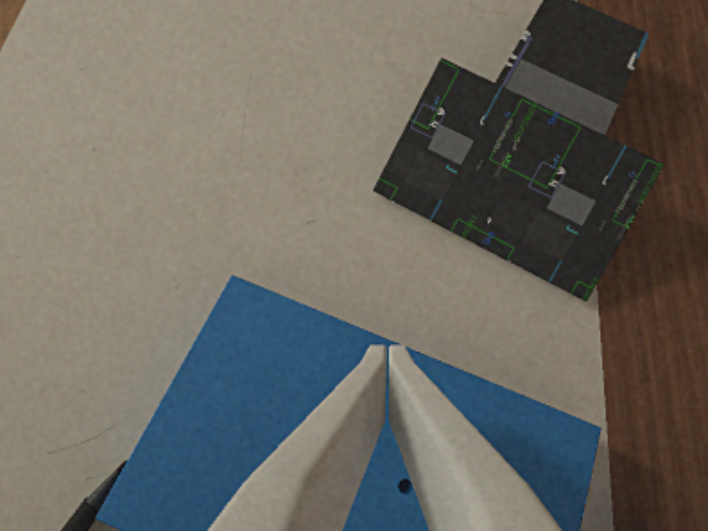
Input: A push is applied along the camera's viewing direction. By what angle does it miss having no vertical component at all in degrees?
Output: 70 deg
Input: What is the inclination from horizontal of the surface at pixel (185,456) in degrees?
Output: 0 deg
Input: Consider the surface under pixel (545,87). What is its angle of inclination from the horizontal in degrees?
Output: 0 deg
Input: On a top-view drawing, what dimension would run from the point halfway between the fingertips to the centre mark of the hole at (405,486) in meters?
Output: 0.039 m
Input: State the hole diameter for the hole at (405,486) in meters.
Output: 0.005 m
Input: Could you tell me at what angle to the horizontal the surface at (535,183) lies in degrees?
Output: 24 deg
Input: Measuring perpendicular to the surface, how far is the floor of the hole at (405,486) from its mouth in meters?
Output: 0.008 m
